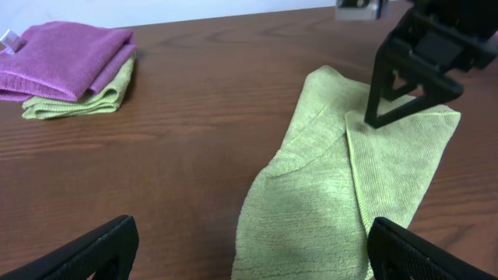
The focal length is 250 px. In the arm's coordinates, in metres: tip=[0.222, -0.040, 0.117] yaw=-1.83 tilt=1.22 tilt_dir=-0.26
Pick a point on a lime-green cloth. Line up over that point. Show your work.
Lime-green cloth: pixel (43, 108)
Going straight down, the gripper lands: below the picture
Offset right in the picture ≈ -0.261 m
Offset up in the picture ≈ 0.206 m
Picture right, in the arm's axes = (cos(yaw), sin(yaw)) = (cos(-1.83), sin(-1.83)) = (-0.256, -0.967)
Picture up, in the arm's axes = (-sin(yaw), cos(yaw)) = (0.967, -0.256)
Move = offset right × picture right + offset up × picture up = -0.261 × (-0.256, -0.967) + 0.206 × (0.967, -0.256) = (0.266, 0.200) m
Goal = tip + move = (0.222, -0.040) + (0.266, 0.200) = (0.488, 0.160) m
Length of the move = √(0.266² + 0.200²) = 0.333 m
Lined up to begin with (within 0.02 m)? 0.333 ≥ 0.02, so no
